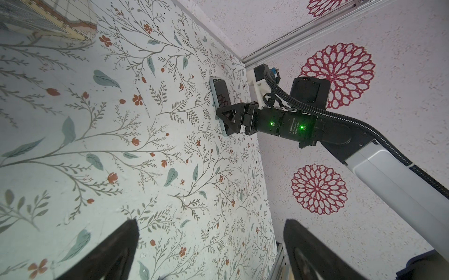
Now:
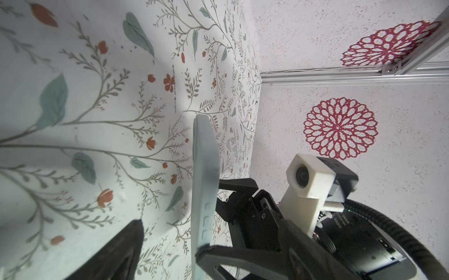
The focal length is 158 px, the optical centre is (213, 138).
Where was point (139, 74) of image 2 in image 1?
[112, 101]
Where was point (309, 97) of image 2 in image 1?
[295, 60]
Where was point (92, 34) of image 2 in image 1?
[77, 90]
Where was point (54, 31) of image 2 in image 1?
[59, 97]
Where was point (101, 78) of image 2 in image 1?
[89, 111]
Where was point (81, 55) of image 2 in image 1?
[75, 103]
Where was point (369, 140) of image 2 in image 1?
[369, 75]
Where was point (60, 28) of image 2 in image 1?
[61, 94]
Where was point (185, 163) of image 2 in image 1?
[172, 151]
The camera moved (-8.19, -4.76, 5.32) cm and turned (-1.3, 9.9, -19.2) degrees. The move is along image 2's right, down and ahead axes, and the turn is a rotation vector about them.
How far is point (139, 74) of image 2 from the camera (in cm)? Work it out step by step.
In image 1: (112, 101)
Lens distortion: small
Without the rotation = (112, 101) rotated by (1.3, -9.9, 19.2) degrees = (90, 51)
Disparity in x = 90 − 139 = -49 px
Pixels from centre = 90 − 213 = -123 px
Depth = (focal length × move right − pixels from centre × move ahead) ÷ disparity = (158 × (-8.19) − (-123) × 5.32) ÷ (-49) = (-1294.02 − (-654.36)) ÷ (-49) = -639.66 ÷ (-49) = 13.1 cm
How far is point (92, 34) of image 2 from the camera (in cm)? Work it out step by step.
In image 1: (77, 90)
Lens distortion: small, but non-square pixels can throw off triangulation
Estimated depth ≈ 9.8 cm
